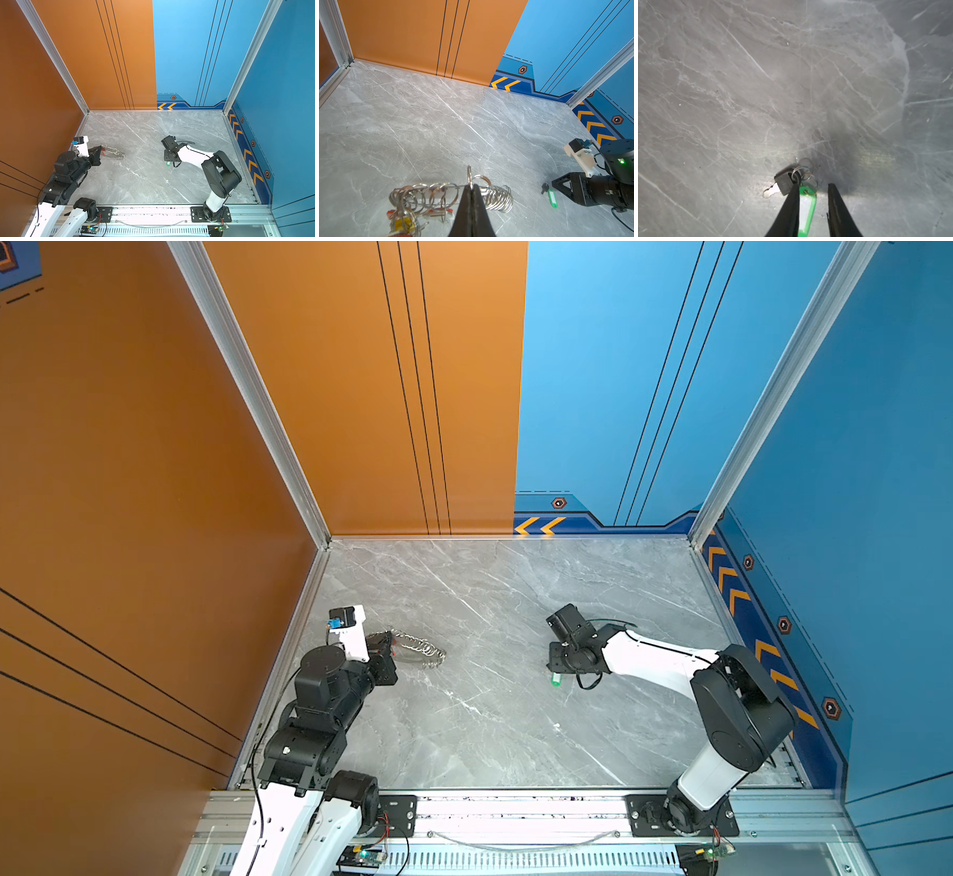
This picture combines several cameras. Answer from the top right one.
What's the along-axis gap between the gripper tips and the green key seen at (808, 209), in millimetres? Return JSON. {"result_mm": 7}
